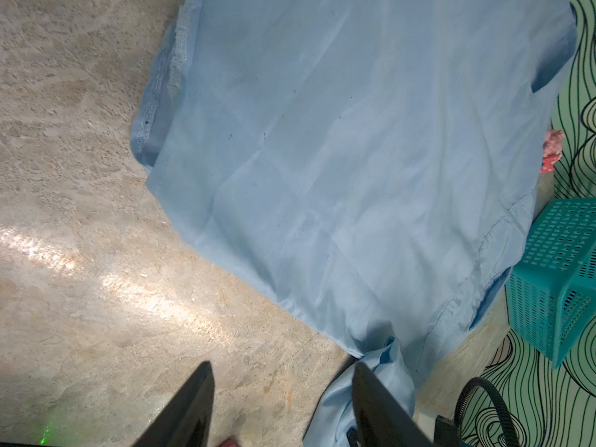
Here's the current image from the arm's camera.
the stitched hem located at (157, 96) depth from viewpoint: 0.162m
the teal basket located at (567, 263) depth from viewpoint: 0.484m
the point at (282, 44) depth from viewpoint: 0.189m
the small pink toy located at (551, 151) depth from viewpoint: 0.427m
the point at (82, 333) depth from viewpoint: 0.176m
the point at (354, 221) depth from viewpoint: 0.275m
